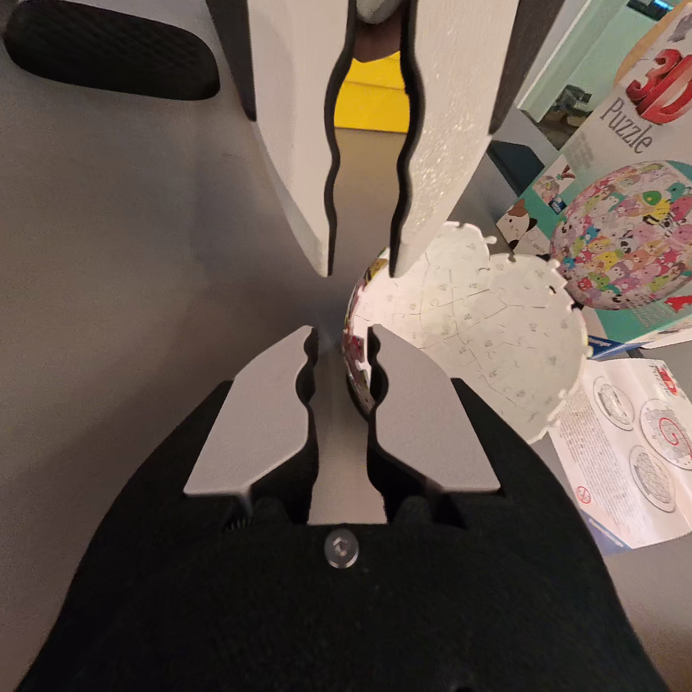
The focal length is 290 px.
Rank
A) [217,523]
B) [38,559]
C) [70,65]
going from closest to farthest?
1. [217,523]
2. [38,559]
3. [70,65]

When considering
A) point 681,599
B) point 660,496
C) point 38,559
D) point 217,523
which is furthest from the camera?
point 660,496

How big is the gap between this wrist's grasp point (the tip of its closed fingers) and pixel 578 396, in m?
0.252

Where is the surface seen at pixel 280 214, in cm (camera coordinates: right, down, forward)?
(-6.2, -12.5, 27.5)

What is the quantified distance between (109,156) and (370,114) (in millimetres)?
290

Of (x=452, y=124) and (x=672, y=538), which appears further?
(x=672, y=538)

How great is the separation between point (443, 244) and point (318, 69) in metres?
0.117

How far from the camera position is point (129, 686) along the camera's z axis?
3.7 centimetres

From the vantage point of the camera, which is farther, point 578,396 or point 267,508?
point 578,396

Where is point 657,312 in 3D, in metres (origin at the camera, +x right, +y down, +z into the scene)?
(0.253, -0.027, 0.236)

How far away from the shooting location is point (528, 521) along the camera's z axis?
5.7 centimetres

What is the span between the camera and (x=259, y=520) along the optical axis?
5.7cm

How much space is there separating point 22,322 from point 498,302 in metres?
0.295

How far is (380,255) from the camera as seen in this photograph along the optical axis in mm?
150

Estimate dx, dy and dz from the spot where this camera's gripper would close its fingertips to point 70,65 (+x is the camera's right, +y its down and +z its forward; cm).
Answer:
(-25.8, -25.6, 12.7)

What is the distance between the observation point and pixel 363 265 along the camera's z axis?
0.274 m

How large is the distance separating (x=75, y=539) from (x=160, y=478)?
13.1 centimetres

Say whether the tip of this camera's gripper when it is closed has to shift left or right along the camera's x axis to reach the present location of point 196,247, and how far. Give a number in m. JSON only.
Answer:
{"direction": "left", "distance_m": 0.119}

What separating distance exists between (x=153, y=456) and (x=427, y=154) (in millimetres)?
116

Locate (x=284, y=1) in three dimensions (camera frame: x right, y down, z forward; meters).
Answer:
(-0.016, -0.088, 0.074)

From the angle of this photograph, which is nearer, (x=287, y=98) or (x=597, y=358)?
(x=287, y=98)

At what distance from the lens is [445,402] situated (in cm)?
8.6

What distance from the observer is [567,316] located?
161mm

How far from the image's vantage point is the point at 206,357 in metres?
0.196

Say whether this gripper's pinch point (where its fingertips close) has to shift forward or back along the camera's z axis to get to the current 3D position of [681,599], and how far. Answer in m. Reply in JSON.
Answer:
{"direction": "forward", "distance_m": 0.061}

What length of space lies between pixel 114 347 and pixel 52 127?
0.227 meters

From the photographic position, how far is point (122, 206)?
233 millimetres
